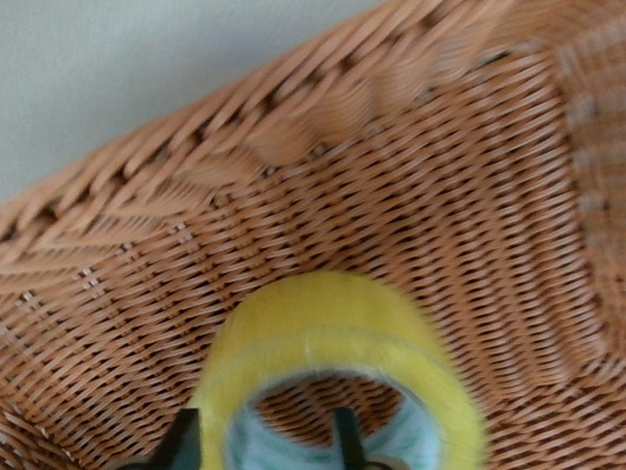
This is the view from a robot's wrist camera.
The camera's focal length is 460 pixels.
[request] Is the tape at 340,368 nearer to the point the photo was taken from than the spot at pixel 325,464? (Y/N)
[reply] Y
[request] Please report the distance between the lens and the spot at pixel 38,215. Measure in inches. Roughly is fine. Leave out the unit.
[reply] 4
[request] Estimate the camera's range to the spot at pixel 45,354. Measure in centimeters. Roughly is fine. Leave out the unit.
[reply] 20
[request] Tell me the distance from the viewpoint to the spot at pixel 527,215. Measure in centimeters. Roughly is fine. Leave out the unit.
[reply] 20
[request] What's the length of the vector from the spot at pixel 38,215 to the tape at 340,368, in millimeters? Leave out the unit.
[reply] 101
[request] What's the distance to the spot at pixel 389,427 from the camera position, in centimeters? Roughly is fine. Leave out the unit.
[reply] 21
